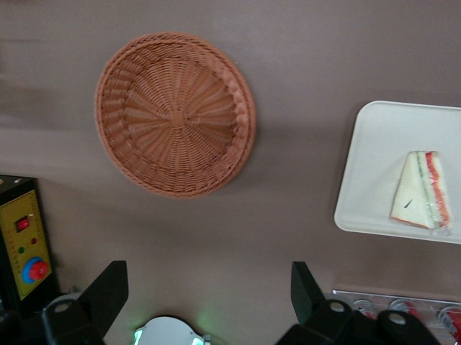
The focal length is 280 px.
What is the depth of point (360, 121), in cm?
50.8
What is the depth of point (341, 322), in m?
0.095
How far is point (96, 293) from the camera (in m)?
0.116
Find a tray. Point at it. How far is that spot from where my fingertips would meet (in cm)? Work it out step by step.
Where the fingertips would meet: at (211, 265), depth ≈ 16.3 cm
Tray: at (374, 164), depth ≈ 53.3 cm
Ahead = object depth - fingertip depth = 53.3 - 16.3 = 37.0 cm
Right of the fingertips ≈ 28.5 cm
Down from the fingertips ≈ -7.4 cm
Distance = √(ahead² + right² + down²) = √(37.0² + 28.5² + (-7.4)²) = 47.3 cm
